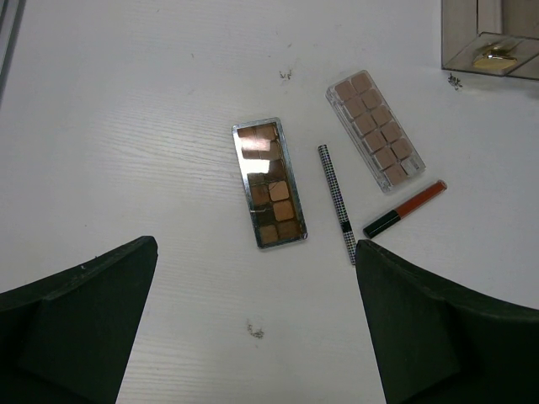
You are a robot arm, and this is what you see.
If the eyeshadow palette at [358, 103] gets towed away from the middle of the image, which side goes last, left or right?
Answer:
Left.
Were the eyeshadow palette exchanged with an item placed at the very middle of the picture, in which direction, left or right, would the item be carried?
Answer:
Right.
